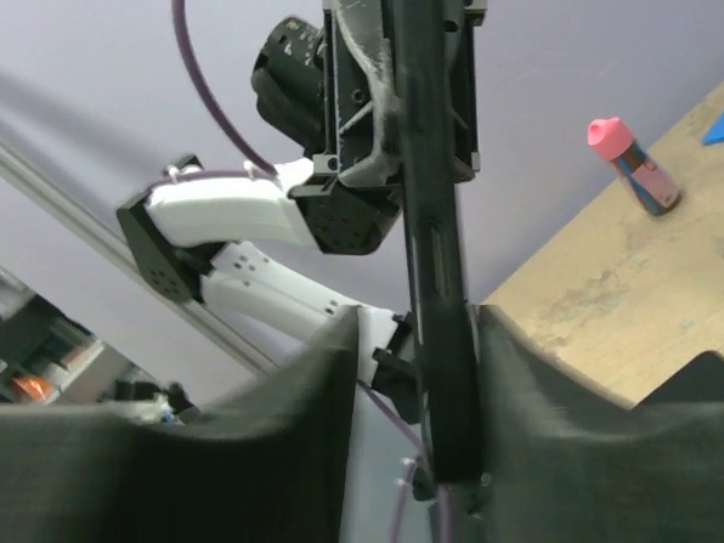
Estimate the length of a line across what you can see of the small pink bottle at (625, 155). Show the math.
Actual size ≈ 13.4 cm
Edges: (595, 120), (671, 208)
Size in the image = √((671 − 595)² + (208 − 120)²) = 116 px
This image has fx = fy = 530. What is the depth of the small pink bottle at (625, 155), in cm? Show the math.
Distance = focal length × actual size ÷ size in the image = 530 × 13.4 ÷ 116 = 61.2 cm
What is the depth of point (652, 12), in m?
0.715
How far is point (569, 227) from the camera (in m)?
0.771
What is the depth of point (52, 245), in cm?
81.9
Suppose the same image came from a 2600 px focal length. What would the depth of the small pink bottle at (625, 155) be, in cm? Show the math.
Distance = focal length × actual size ÷ size in the image = 2600 × 13.4 ÷ 116 = 300.3 cm
